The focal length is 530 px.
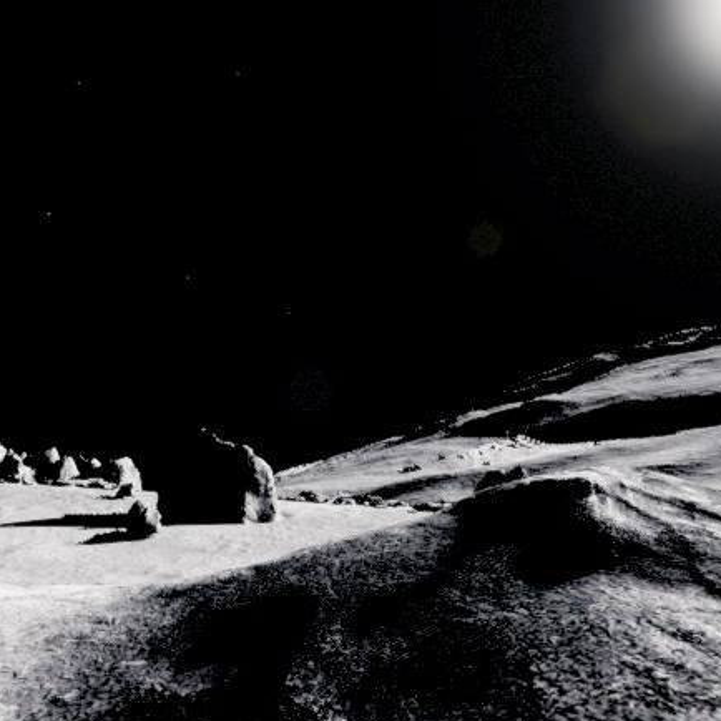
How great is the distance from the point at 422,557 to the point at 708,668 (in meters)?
2.24

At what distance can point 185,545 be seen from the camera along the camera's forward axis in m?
12.2

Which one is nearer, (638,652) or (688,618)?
(638,652)

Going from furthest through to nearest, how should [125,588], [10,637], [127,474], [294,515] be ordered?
1. [127,474]
2. [294,515]
3. [125,588]
4. [10,637]

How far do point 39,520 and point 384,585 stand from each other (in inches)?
512

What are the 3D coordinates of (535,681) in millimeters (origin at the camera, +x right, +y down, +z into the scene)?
(940, 1672, 2904)

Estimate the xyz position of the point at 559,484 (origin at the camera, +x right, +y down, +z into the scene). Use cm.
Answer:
(188, 115, 496)

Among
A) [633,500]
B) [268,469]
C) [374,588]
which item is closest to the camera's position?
[374,588]

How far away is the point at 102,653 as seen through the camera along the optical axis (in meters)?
4.70

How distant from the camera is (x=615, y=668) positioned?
283 cm

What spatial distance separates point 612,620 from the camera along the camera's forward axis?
126 inches

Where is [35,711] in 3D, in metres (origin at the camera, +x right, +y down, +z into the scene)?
(-2.13, 2.31, 4.06)

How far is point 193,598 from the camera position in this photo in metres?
5.42

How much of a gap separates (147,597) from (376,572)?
2549 millimetres

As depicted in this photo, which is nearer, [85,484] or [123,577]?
[123,577]

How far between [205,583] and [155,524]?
7778 mm

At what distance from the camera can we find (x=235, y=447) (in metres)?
16.6

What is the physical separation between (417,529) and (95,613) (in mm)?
3103

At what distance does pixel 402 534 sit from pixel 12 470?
3940cm

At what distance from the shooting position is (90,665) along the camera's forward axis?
4554 millimetres

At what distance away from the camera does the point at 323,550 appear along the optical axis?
5488 mm

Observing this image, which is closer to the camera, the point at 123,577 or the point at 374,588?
the point at 374,588

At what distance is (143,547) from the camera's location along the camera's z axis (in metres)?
11.9
